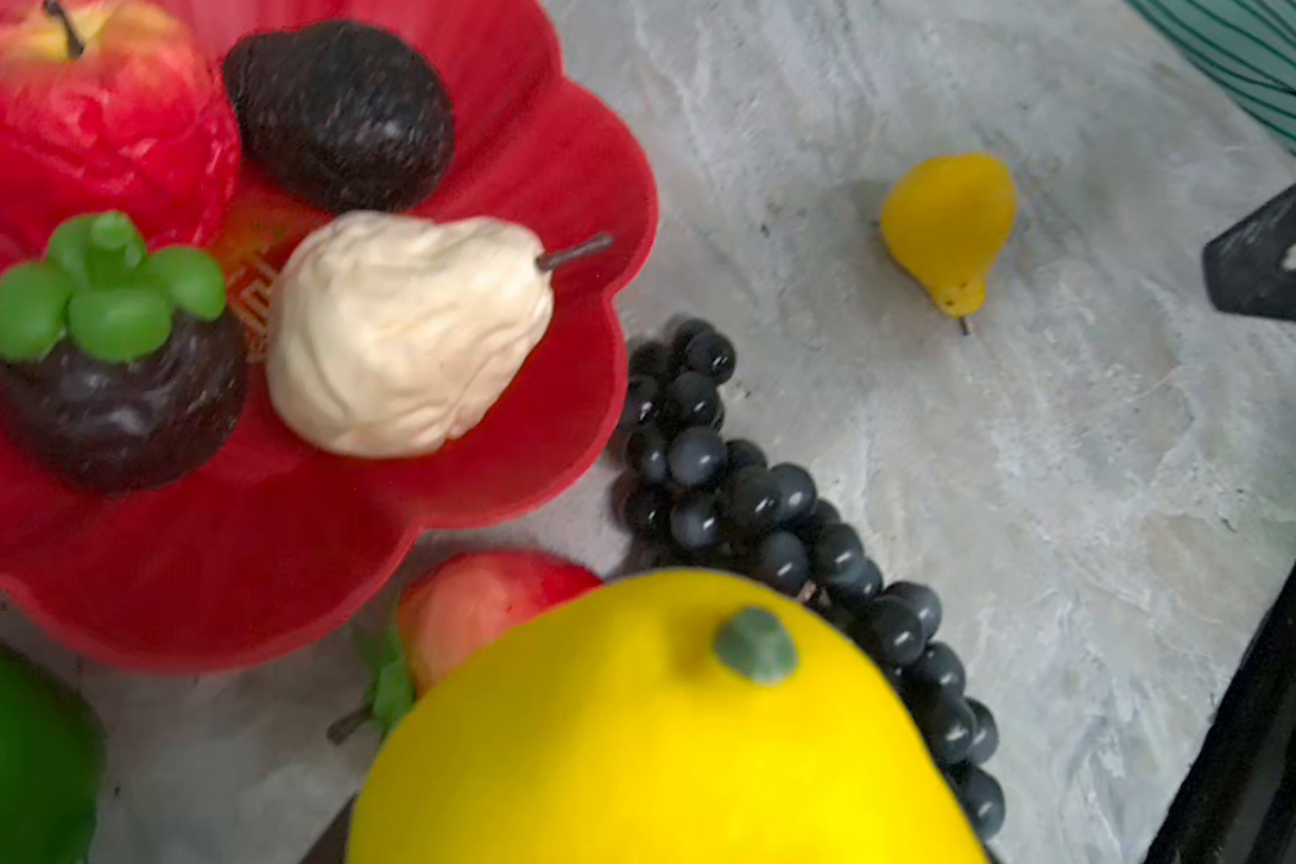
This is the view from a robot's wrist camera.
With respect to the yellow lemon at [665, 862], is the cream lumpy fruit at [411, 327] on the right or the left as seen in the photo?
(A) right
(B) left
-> B
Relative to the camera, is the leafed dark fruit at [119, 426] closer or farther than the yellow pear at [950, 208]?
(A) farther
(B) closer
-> B
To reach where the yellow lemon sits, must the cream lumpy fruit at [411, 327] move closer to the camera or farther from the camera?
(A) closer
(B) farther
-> A
